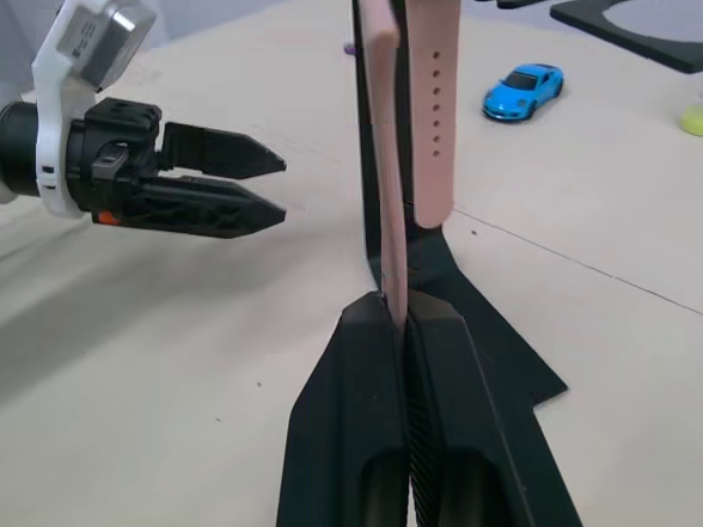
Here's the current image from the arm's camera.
the hanging strap at (432,114) or the surface at (538,324) nearer to camera Answer: hanging strap at (432,114)
Which of these two is further from the camera: the surface at (230,308), the surface at (456,42)? Answer: surface at (230,308)
how much further back is the surface at (509,214) compared to the surface at (68,161)
Give it in inches. A rough figure will do. Just the number. Answer: 4
Find the depth of the surface at (2,280). Give it in inches. A rough figure will do. Just the number. Answer: 13
Would the surface at (170,286) be more than 30 inches from the camera in this shot? Answer: No.
How much distance lies between the hanging strap at (432,114) and the surface at (170,286), point to point? Give it in inches. A rough figure will do. Just the number. Answer: 8
How far apart are the surface at (230,308) and the surface at (538,324) in real space, point to point? Give it in inches. A rough figure will do. Just the number. Answer: 7
